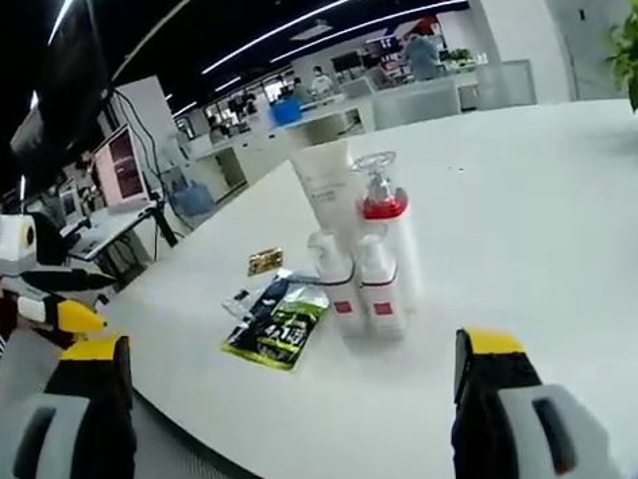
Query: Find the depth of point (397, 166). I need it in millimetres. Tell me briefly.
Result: In camera coordinates, point (397, 166) has a depth of 670 mm.
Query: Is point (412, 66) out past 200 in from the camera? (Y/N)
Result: N
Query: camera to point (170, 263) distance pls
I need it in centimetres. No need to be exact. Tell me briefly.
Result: Along the camera's viewing axis, point (170, 263) is 62 cm out.
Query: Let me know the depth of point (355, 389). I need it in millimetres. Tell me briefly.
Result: Looking through the camera, point (355, 389) is about 231 mm away.
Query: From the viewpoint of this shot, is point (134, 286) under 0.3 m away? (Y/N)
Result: N
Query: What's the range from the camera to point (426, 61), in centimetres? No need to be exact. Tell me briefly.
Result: The depth of point (426, 61) is 304 cm.
